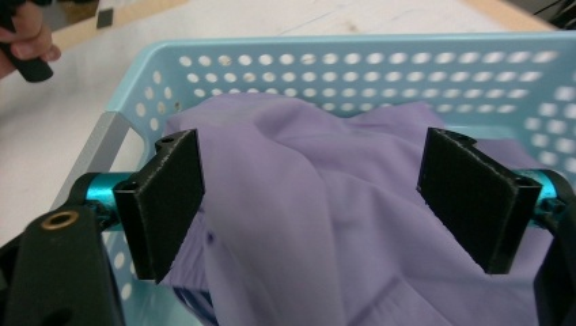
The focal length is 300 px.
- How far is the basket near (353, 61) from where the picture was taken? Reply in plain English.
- The basket near (353, 61) sits about 20.3 cm away.
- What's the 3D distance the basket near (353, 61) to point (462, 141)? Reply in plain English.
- approx 12.9 cm
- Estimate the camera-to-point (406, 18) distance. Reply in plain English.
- Looks like 32.9 cm.
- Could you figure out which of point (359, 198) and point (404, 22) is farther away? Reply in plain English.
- Point (404, 22) is the more distant one.
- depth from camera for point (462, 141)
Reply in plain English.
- It's roughly 9.1 cm from the lens.
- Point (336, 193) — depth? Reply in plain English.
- 20.1 cm or so.
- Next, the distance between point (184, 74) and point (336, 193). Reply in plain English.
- I'd say 14.5 cm.
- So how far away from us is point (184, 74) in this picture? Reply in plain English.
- About 22.5 cm.
